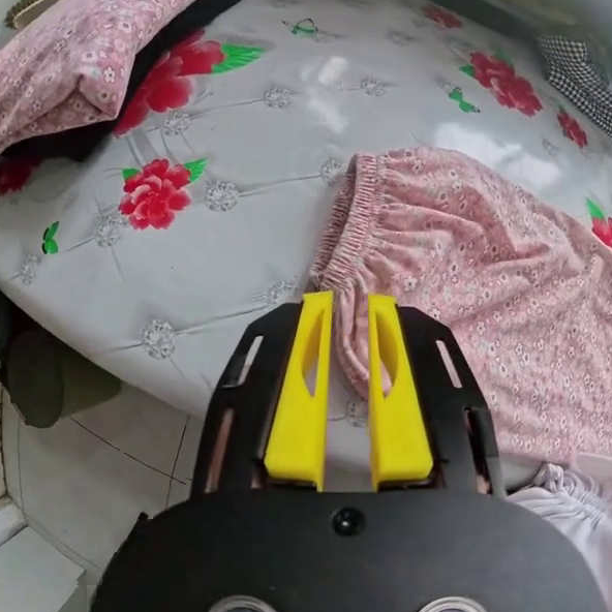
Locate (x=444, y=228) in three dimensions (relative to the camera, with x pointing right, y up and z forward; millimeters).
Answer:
(125, 71, 241)

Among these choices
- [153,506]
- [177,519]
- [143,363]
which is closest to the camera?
[177,519]

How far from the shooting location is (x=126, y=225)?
0.785ft

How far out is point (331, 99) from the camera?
26.8 cm

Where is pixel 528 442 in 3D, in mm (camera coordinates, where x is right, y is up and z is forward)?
(229, -151, 228)

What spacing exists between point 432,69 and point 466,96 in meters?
0.060

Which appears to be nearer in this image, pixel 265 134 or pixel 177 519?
pixel 177 519

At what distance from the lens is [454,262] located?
0.240 m

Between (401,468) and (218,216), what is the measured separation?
24.2cm

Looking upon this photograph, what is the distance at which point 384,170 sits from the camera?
0.248 meters

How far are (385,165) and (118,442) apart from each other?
1.222 meters

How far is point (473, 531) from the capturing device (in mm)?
40

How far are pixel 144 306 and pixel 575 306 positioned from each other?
0.453 m

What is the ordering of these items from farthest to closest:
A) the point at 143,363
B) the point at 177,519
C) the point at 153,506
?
the point at 153,506 → the point at 143,363 → the point at 177,519

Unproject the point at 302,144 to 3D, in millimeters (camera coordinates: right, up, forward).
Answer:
(-8, 157, 260)

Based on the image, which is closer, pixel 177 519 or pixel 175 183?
pixel 177 519

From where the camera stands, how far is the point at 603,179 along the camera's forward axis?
11.41 inches

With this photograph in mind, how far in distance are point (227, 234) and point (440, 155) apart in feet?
0.705

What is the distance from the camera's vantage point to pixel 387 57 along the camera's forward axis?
282mm

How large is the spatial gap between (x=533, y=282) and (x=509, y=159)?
0.542 feet

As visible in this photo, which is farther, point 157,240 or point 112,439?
point 112,439

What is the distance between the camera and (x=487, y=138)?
0.277 m

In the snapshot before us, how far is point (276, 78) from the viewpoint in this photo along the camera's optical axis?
0.267 m
